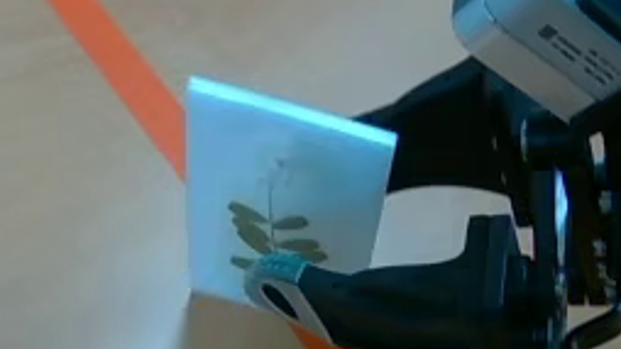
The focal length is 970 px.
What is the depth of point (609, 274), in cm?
23.1
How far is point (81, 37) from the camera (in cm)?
40.6
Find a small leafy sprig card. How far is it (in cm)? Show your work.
Pixel: (284, 176)
Opposite edges: (186, 183), (378, 221)
Size in the image = sqrt((378 - 186)**2 + (221 - 183)**2) = 196 px
True size ~ 5.8 cm
Distance from the camera = focal length * true size / size in the image = 970 * 5.8 / 196 = 28.7 cm
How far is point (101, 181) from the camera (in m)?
0.362
